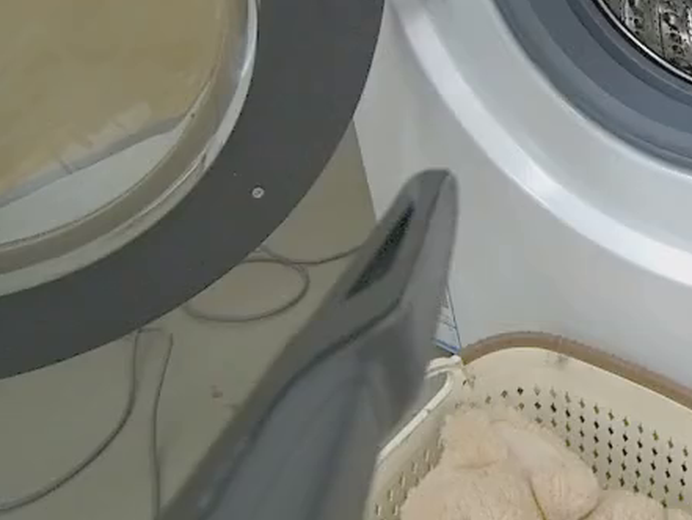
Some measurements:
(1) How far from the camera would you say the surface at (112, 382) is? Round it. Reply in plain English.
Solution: The range from the camera to the surface at (112, 382) is 0.91 meters.
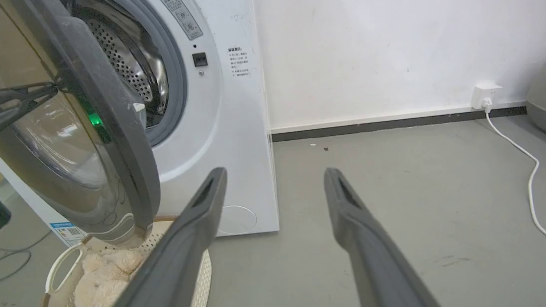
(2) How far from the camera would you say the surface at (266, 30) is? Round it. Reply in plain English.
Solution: The range from the camera to the surface at (266, 30) is 0.84 meters.
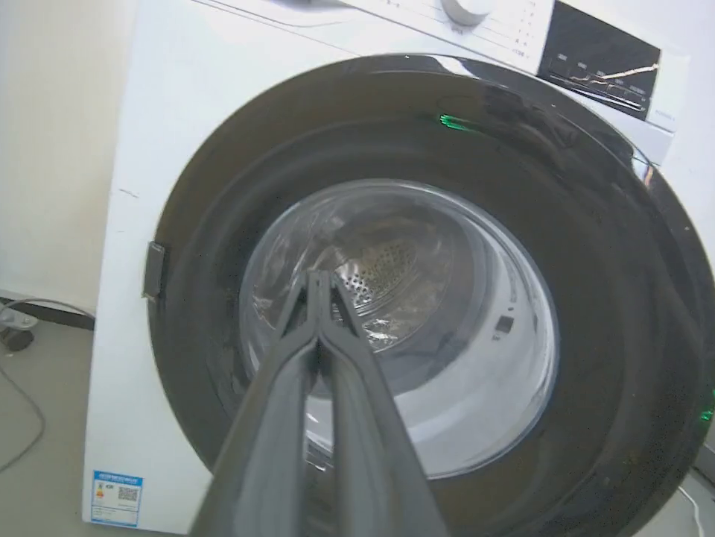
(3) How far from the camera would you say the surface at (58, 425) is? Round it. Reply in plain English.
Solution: The range from the camera to the surface at (58, 425) is 0.65 meters.
